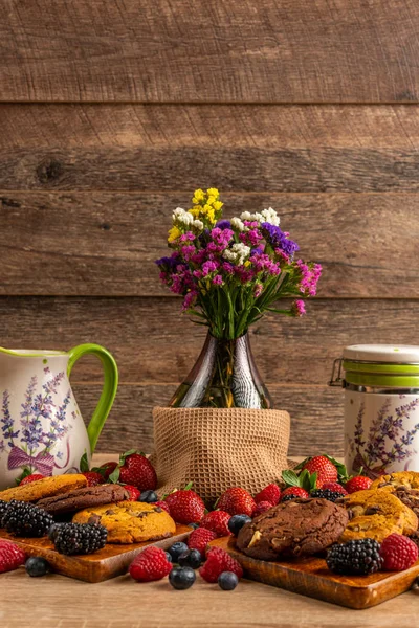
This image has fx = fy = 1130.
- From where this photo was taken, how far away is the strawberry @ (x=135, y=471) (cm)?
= 114.4
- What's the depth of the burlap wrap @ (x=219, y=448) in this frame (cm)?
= 112.1
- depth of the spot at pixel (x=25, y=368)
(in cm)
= 113.4
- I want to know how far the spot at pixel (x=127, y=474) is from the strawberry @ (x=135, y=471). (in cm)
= 0.9
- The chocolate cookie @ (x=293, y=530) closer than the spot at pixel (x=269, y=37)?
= yes
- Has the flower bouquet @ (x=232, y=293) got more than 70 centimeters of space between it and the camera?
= yes
